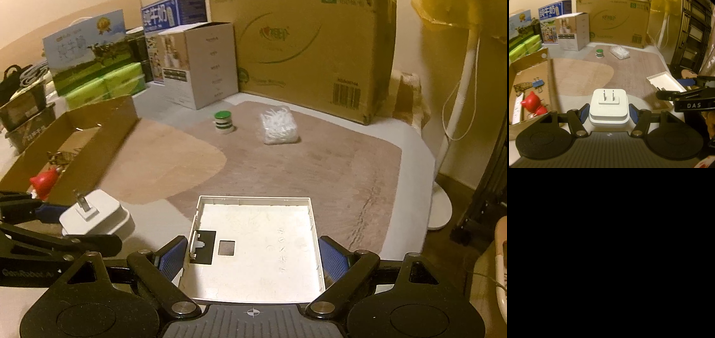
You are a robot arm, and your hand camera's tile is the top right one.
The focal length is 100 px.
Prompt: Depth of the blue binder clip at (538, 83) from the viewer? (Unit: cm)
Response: approx. 25.1 centimeters

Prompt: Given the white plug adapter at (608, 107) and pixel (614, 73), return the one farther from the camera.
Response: pixel (614, 73)

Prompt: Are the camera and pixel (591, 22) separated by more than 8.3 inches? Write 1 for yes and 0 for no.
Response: 1

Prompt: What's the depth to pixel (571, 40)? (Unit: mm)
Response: approx. 406 millimeters

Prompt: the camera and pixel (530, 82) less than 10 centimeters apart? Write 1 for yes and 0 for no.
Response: 0

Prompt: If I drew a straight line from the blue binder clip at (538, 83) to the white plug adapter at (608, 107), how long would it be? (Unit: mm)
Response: approx. 264 millimeters

